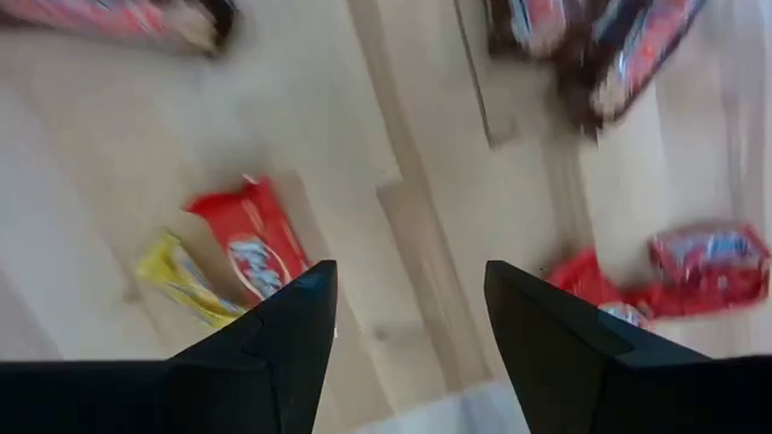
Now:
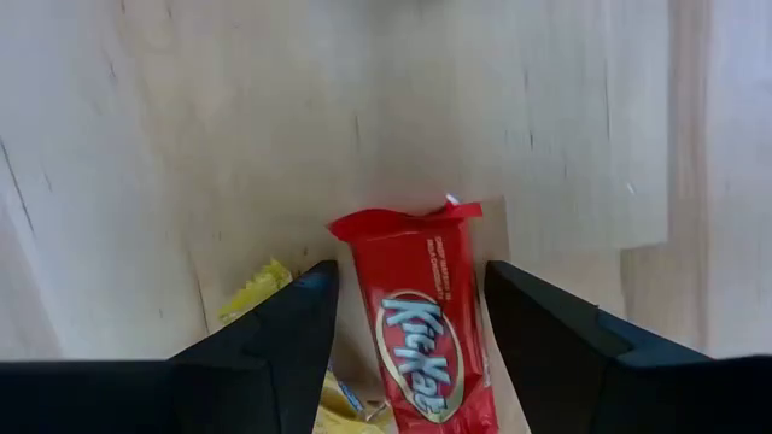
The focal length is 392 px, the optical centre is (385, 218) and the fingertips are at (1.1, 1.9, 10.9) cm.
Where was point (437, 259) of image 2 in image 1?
[253, 214]
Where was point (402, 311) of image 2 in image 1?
[243, 249]
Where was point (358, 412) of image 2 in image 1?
[230, 311]
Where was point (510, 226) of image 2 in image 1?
[304, 185]
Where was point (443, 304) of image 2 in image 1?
[263, 238]
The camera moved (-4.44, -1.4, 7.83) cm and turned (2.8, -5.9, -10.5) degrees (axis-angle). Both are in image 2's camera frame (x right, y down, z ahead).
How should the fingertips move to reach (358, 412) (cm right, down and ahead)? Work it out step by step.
Same point in image 1: (230, 311)
Lens distortion: small
Without the rotation = (230, 311) rotated by (-2.8, 5.9, 10.5) degrees = (258, 302)
Shift in y = 302 - 412 = -110 px
Pixels from centre = 302 - 218 = 84 px
Depth = (focal length * move down - pixels from centre * move ahead) / shift = (392 * (-1.4) - 84 * 7.83) / (-110) = (-548.8 - 657.72) / (-110) = -1206.52 / (-110) = 11.0 cm
Right of the camera = (x - centre x) * depth / focal length = (358 - 385) * 11.0 / 392 = -0.8 cm
Down from the camera = (y - centre y) * depth / focal length = (412 - 218) * 11.0 / 392 = 5.4 cm
Offset = (right, down, depth) - fingertips = (-0.8, 5.4, 11.0) - (1.1, 1.9, 10.9) = (-1.9, 3.5, 0.1) cm
If I closed now, would that point be between the fingertips? no
